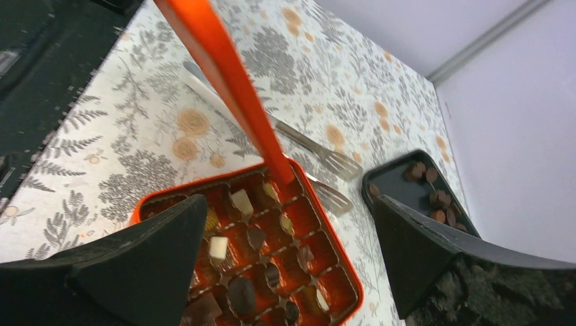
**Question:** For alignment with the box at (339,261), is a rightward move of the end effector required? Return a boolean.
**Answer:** true

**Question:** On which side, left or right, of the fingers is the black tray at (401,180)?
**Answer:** right

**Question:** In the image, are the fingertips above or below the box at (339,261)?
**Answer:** above

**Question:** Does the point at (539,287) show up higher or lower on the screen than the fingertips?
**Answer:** lower

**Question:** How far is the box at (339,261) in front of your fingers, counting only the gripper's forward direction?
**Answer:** roughly 4.6 cm

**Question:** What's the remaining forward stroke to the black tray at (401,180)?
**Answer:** roughly 25.0 cm

